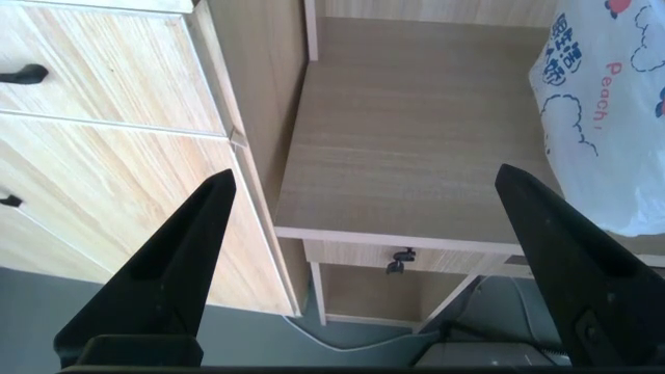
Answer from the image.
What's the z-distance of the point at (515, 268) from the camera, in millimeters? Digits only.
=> 499
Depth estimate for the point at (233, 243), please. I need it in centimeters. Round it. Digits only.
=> 58
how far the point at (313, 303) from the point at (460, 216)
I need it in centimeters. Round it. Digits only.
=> 74
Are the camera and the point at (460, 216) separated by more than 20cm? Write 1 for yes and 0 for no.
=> 1
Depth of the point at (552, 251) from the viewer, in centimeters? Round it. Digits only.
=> 10
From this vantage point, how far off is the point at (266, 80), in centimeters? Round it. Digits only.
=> 41
